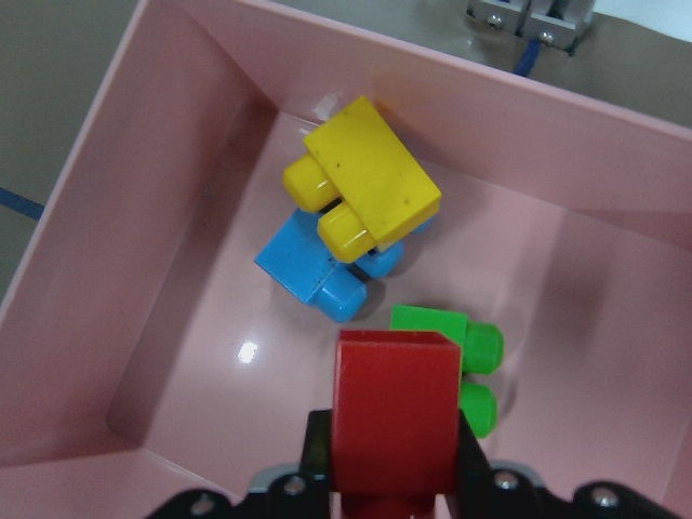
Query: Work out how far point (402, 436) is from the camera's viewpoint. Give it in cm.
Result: 13.0
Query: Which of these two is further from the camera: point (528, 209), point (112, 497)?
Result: point (528, 209)
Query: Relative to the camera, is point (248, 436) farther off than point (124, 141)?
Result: yes
